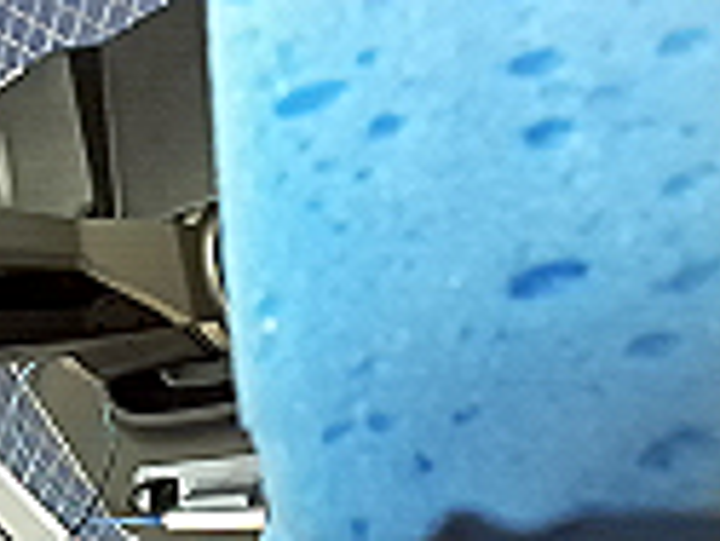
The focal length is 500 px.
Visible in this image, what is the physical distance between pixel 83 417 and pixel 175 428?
0.404ft

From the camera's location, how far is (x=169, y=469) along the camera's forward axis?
1.527 ft

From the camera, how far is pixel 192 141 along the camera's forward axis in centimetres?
48.9

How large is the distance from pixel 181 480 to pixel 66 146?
368 millimetres

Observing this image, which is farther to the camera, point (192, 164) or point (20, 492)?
point (20, 492)

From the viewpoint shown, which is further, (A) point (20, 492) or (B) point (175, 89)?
(A) point (20, 492)

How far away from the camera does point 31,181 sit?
525mm

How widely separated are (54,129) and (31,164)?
0.165 ft

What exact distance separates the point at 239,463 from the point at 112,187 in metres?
0.319

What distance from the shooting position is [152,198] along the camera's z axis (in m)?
0.506

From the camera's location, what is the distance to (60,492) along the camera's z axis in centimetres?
93.8

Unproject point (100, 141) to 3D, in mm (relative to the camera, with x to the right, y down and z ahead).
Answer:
(-283, -142, 522)

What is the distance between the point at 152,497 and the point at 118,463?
0.173 feet

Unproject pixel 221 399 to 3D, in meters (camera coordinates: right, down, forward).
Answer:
(-0.122, 0.115, 0.432)

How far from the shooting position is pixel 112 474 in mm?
493

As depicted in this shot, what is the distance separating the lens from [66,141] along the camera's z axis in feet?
1.670

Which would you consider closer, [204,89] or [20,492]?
[204,89]

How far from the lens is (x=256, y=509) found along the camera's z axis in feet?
1.335

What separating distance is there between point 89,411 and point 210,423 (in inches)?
6.01

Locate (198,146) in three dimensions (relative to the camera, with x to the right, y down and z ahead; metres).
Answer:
(-0.161, -0.123, 0.486)

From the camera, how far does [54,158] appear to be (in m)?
0.514
